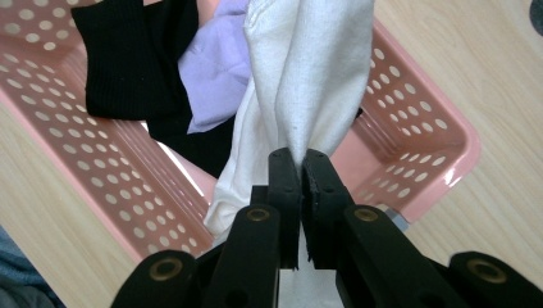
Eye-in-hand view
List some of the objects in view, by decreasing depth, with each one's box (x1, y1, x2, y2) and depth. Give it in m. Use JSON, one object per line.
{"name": "black sock", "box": [72, 0, 179, 119], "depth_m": 0.233}
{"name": "pink plastic basket", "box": [0, 0, 479, 259], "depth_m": 0.228}
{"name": "black sock", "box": [145, 0, 234, 177], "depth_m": 0.228}

